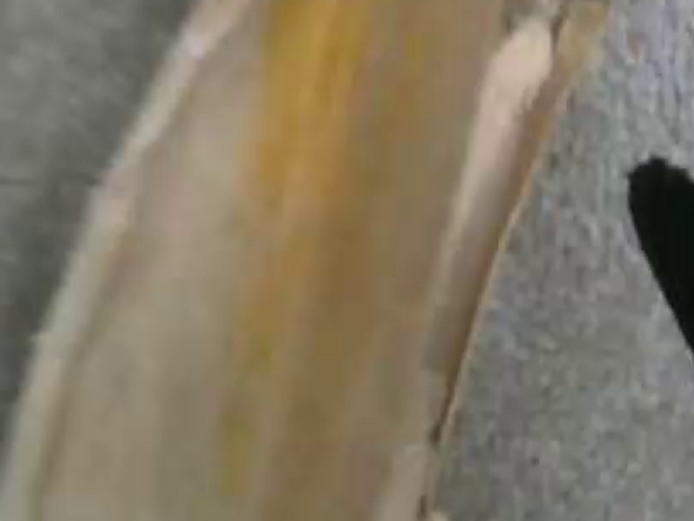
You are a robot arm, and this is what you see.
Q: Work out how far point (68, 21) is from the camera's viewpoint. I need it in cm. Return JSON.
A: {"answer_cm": 15.5}
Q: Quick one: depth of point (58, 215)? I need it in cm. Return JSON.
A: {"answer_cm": 15.3}
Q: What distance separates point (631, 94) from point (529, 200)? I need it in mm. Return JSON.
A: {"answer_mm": 30}
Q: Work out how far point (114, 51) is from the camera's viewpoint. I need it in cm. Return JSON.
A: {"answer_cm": 15.7}
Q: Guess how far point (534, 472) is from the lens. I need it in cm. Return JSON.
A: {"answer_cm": 17.5}
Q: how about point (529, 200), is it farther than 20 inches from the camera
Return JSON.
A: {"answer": false}
